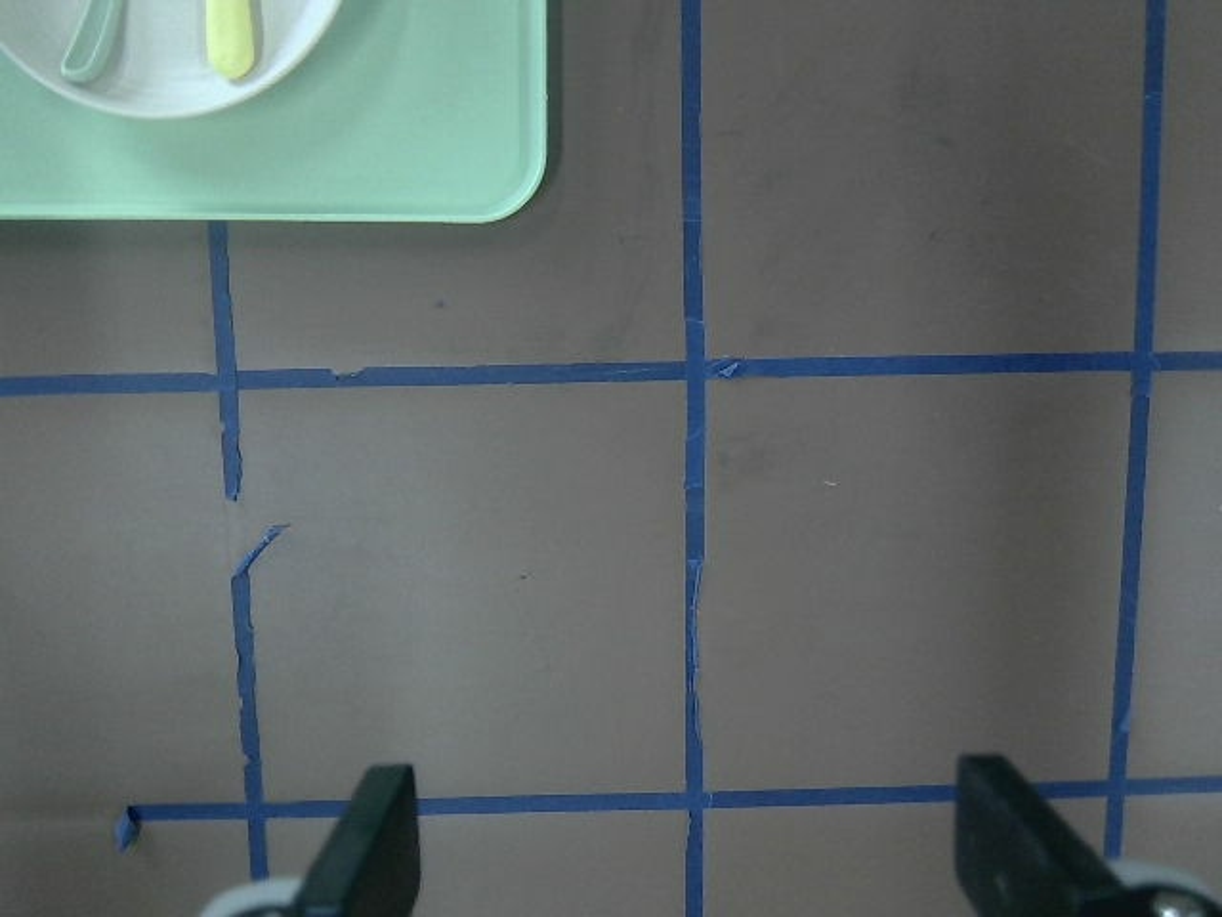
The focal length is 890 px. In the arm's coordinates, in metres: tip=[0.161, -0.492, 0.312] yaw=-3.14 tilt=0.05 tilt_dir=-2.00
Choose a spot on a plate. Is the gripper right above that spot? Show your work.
Plate: pixel (159, 75)
Spot straight below the gripper: (630, 535)
Error right in the picture ≈ -0.231 m
Error up in the picture ≈ 0.238 m
Picture right, in the arm's axes = (cos(yaw), sin(yaw)) = (cos(-3.14), sin(-3.14)) = (-1.000, -0.002)
Picture up, in the arm's axes = (-sin(yaw), cos(yaw)) = (0.002, -1.000)
Move = error right · picture right + error up · picture up = -0.231 · (-1.000, -0.002) + 0.238 · (0.002, -1.000) = (0.231, -0.238) m
Target = tip + move = (0.161, -0.492) + (0.231, -0.238) = (0.392, -0.730) m
Distance to move = √(0.231² + (-0.238)²) = 0.332 m
Lined up (within 0.02 m)? 0.332 ≥ 0.02, so no
